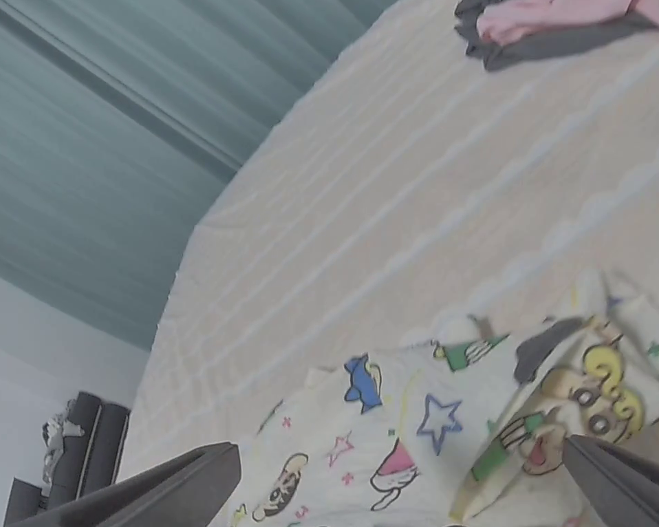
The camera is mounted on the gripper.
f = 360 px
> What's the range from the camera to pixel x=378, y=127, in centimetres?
around 47.5 cm
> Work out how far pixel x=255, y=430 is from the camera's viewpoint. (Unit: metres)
around 0.341 m
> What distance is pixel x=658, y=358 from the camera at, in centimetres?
around 10.3 cm
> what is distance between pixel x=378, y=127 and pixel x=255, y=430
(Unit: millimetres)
around 405 mm
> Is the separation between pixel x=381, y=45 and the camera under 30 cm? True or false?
false
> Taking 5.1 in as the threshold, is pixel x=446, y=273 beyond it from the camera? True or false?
true
